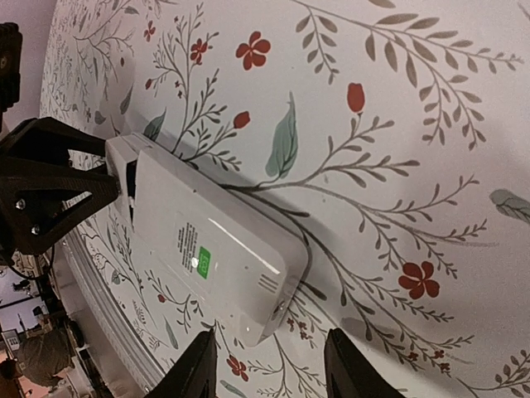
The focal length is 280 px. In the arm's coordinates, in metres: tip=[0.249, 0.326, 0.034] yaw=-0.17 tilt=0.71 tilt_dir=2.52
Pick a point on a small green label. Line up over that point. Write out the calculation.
Small green label: at (204, 256)
Where the gripper would land: (303, 316)
Error right in the picture ~ -0.037 m
Error up in the picture ~ 0.025 m
Picture right, in the arm's axes = (cos(yaw), sin(yaw)) = (cos(-0.17), sin(-0.17)) = (0.986, -0.169)
Picture up, in the arm's axes = (-sin(yaw), cos(yaw)) = (0.169, 0.986)
Move = error right * picture right + error up * picture up = -0.037 * (0.986, -0.169) + 0.025 * (0.169, 0.986) = (-0.032, 0.031) m
Goal = tip + move = (0.249, 0.326) + (-0.032, 0.031) = (0.217, 0.357) m
Distance to move = sqrt((-0.032)**2 + 0.031**2) = 0.045 m
Already lined up (within 0.02 m)? 0.045 >= 0.02, so no
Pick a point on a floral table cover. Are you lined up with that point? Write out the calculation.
Floral table cover: at (367, 120)
Where the gripper would land: (303, 316)
Error right in the picture ~ 0.024 m
Error up in the picture ~ 0.077 m
Picture right, in the arm's axes = (cos(yaw), sin(yaw)) = (cos(-0.17), sin(-0.17)) = (0.986, -0.169)
Picture up, in the arm's axes = (-sin(yaw), cos(yaw)) = (0.169, 0.986)
Move = error right * picture right + error up * picture up = 0.024 * (0.986, -0.169) + 0.077 * (0.169, 0.986) = (0.037, 0.072) m
Goal = tip + move = (0.249, 0.326) + (0.037, 0.072) = (0.286, 0.398) m
Distance to move = sqrt(0.037**2 + 0.072**2) = 0.081 m
Lined up (within 0.02 m)? 0.081 >= 0.02, so no
